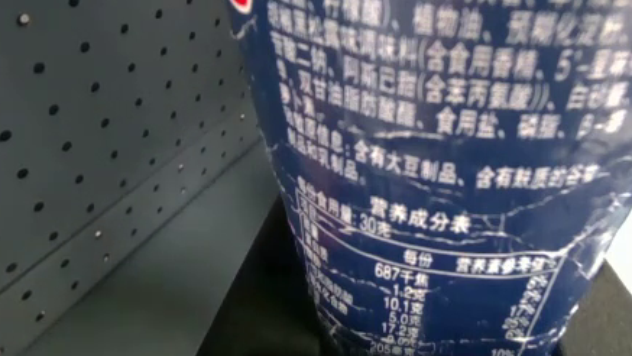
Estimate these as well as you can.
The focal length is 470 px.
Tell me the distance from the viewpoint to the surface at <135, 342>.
12.3in
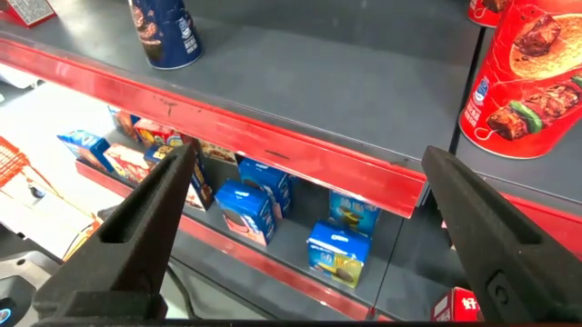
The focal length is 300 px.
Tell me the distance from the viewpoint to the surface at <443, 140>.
9.2in
